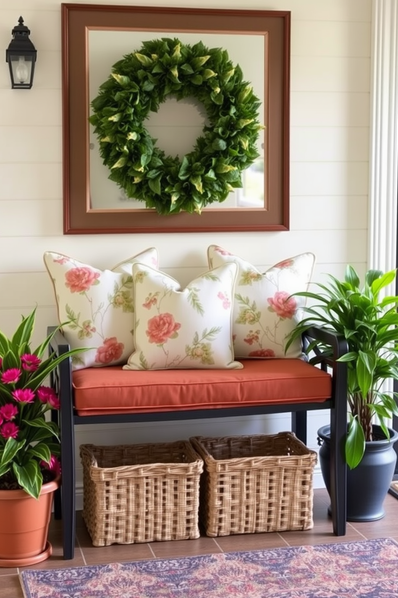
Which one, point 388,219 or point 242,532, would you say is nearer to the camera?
point 242,532

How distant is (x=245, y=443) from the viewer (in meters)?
3.62

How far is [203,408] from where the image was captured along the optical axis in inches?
123

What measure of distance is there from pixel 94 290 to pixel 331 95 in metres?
1.43

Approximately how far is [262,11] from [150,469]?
6.66 ft

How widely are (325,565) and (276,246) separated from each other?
1460mm

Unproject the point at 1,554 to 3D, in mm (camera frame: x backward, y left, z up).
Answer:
(-3022, 719, -933)

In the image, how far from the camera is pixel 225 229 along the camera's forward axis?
3.72 metres

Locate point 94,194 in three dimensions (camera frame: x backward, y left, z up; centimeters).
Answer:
(-359, 45, 45)

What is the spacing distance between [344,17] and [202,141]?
34.9 inches

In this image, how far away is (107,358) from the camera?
336cm

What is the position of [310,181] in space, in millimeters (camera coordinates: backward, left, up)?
(-3802, -513, 539)

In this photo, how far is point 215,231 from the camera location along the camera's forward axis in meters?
3.72

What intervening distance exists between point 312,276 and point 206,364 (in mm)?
827

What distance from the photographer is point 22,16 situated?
11.3 feet

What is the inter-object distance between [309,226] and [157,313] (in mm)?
953

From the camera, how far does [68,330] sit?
10.9 feet

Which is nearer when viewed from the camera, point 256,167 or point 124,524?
point 124,524

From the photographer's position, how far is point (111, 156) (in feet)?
11.5

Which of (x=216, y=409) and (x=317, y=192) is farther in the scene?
(x=317, y=192)

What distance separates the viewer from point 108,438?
3696 millimetres
